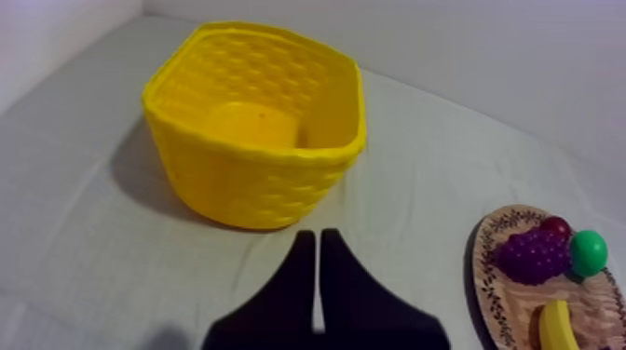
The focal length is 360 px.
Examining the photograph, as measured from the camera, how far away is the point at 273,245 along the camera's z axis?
345 millimetres

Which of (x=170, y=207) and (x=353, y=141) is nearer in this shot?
(x=353, y=141)

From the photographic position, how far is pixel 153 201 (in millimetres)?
346

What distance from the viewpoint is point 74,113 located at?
41.3cm

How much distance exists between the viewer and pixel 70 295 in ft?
0.796

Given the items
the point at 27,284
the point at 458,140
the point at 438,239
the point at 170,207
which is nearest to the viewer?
the point at 27,284

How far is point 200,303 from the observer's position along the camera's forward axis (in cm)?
27.8

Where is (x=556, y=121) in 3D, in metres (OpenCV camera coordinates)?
(0.577, -0.134, 0.701)

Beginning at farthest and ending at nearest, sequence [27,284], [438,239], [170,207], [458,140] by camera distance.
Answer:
[458,140] → [438,239] → [170,207] → [27,284]

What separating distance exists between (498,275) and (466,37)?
48.1 cm

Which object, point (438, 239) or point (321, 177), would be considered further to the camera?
point (438, 239)

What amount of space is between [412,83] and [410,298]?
1.666ft

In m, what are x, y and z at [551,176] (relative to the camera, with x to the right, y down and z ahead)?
(0.487, -0.003, 0.615)

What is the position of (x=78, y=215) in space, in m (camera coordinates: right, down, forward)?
(-0.234, 0.038, 0.304)

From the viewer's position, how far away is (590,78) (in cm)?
61.5

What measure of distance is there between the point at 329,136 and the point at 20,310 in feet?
1.181

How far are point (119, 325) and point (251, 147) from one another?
0.588 feet

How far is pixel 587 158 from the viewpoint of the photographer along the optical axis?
0.745 meters

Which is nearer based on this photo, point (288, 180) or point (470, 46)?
point (288, 180)

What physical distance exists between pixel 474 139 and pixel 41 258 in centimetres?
68.6

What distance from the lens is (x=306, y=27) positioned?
67.4 cm

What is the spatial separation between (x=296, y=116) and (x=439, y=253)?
25.1 cm

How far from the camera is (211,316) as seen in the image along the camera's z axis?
0.272 metres
